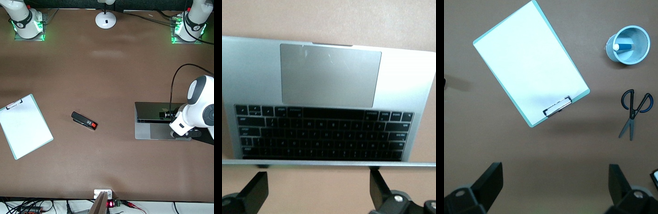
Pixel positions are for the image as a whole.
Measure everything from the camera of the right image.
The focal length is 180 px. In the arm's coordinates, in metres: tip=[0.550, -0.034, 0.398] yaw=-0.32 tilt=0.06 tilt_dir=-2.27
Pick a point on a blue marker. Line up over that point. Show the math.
Blue marker: pixel (623, 47)
Where the gripper would land: (567, 100)
Gap right in the picture ≈ 0.142 m
Gap up in the picture ≈ 0.143 m
Picture right, in the arm's axes = (cos(yaw), sin(yaw)) = (cos(-0.32), sin(-0.32)) = (0.949, -0.315)
Picture up, in the arm's axes = (-sin(yaw), cos(yaw)) = (0.315, 0.949)
Move = gap right × picture right + gap up × picture up = 0.142 × (0.949, -0.315) + 0.143 × (0.315, 0.949) = (0.180, 0.091) m
Target = tip + move = (0.550, -0.034) + (0.180, 0.091) = (0.730, 0.057) m
Distance to move = √(0.180² + 0.091²) = 0.202 m
Lined up to begin with (within 0.02 m)? 0.202 ≥ 0.02, so no
